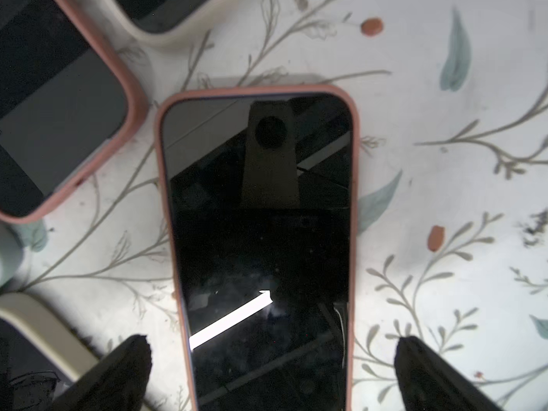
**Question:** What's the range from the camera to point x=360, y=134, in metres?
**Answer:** Looks like 0.101 metres.

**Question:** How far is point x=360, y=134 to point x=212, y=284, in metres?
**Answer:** About 0.085 metres, straight-line.

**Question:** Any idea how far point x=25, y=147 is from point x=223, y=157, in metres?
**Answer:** The distance is about 0.071 metres.

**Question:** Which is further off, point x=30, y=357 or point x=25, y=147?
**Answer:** Point x=30, y=357 is further away.

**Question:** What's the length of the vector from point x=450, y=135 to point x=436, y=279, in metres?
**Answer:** They're about 0.059 metres apart.

